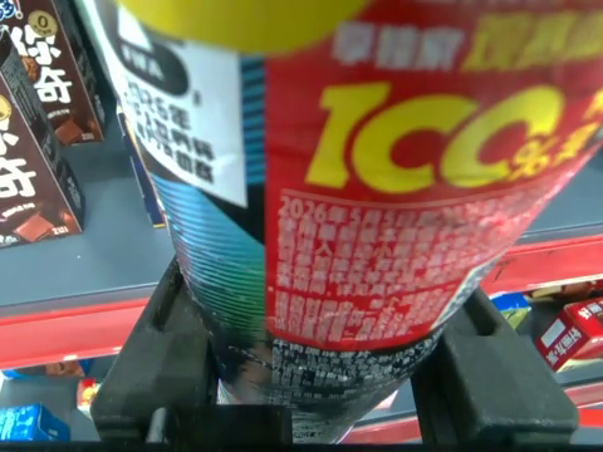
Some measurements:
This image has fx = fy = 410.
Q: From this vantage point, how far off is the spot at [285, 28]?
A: ~3.2 cm
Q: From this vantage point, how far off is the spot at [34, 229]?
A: ~30.0 cm
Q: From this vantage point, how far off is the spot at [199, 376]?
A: ~7.0 cm
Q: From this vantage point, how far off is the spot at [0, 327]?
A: ~26.9 cm
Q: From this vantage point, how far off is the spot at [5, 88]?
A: ~22.9 cm
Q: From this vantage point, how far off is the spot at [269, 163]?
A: ~4.1 cm
